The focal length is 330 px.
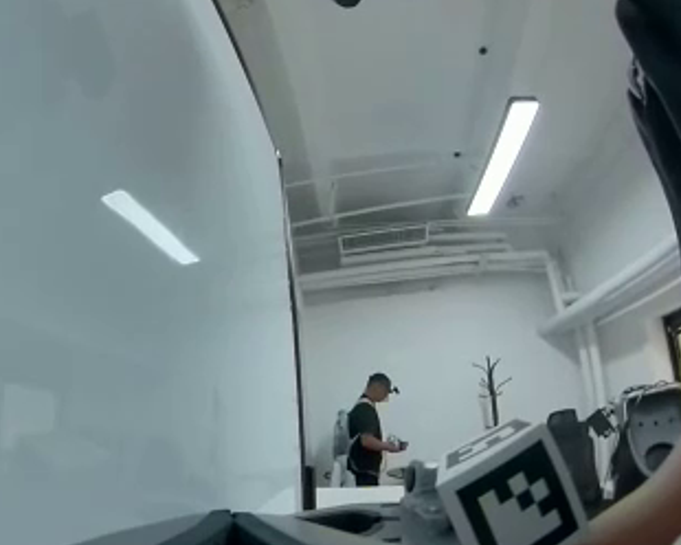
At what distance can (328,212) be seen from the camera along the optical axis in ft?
12.956

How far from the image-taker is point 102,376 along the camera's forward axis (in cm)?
10.7

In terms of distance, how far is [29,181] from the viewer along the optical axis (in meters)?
0.087

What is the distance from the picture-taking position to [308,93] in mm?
2651

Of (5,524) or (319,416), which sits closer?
(5,524)

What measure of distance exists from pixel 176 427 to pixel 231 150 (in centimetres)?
31.5

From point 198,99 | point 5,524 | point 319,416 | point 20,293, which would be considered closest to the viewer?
point 5,524

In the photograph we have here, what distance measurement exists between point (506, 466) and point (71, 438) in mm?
188

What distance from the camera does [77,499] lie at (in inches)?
2.95

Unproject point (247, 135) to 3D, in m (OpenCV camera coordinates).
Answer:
(-0.122, -0.199, 0.458)

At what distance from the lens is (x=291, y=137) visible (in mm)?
3026

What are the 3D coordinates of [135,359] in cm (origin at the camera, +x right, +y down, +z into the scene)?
(-9.6, 3.9, 13.2)

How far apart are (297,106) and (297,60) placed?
0.423 meters

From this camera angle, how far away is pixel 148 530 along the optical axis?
63mm

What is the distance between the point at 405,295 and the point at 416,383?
1.084 meters

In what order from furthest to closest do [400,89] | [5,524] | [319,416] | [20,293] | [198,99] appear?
[319,416] > [400,89] > [198,99] > [20,293] > [5,524]

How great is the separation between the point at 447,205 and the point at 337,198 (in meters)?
1.300

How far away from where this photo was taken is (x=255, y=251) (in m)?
0.390

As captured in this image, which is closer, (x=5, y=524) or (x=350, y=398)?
(x=5, y=524)

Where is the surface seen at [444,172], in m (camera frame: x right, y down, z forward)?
(1.128, -1.073, 3.734)

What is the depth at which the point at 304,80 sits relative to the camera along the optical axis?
2.538 metres

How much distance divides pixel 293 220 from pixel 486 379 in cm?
286.2

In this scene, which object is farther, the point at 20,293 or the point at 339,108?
the point at 339,108
